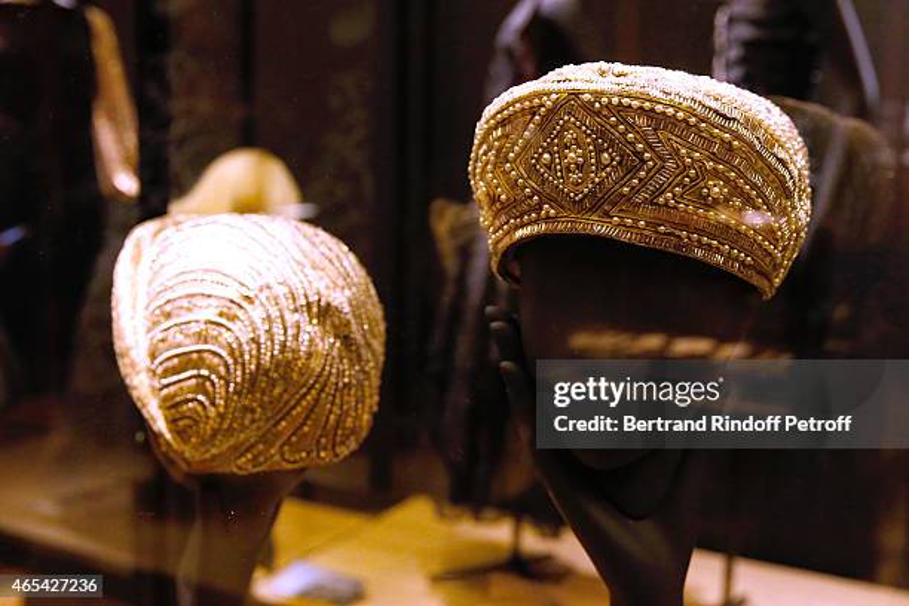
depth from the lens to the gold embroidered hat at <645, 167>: 90 cm
